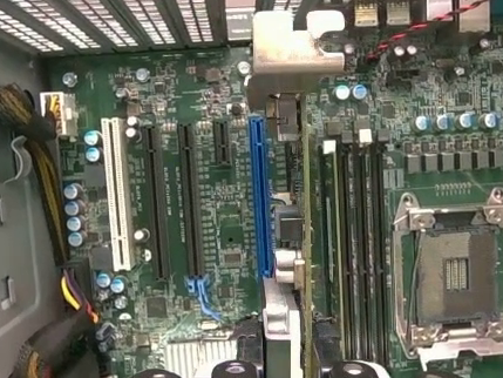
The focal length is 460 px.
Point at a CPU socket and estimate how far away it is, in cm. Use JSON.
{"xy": [454, 271], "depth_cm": 27.9}
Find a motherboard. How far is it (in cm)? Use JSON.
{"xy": [436, 140], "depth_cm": 27.3}
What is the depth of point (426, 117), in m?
0.271
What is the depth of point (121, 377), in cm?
27.7
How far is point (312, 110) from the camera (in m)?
0.270
